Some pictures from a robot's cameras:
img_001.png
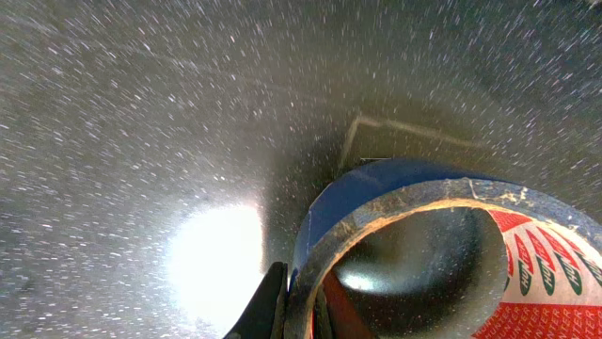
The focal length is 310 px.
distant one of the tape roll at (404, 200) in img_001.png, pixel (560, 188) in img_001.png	pixel (560, 188) in img_001.png
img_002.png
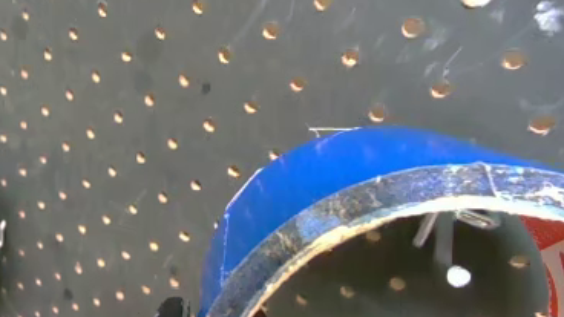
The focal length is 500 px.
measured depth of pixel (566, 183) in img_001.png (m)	0.136
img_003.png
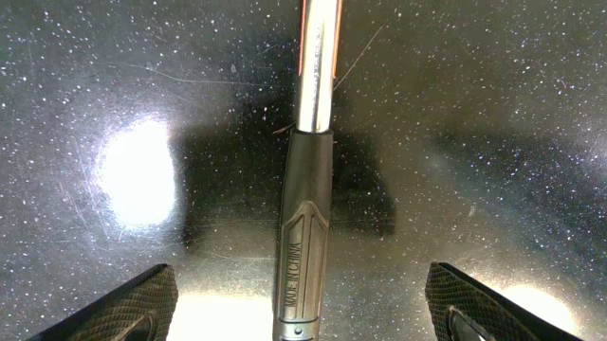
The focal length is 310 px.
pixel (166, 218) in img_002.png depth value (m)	0.206
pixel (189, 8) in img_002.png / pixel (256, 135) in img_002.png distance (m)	0.049
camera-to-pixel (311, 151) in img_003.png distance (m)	0.094
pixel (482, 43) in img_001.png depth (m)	0.136
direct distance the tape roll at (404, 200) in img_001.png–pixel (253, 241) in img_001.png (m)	0.092
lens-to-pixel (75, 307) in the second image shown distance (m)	0.255
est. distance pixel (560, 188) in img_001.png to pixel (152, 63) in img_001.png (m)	0.196
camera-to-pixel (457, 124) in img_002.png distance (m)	0.150
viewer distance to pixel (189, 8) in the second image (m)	0.167
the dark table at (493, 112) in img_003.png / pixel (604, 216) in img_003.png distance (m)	0.068
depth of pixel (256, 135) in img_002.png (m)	0.176
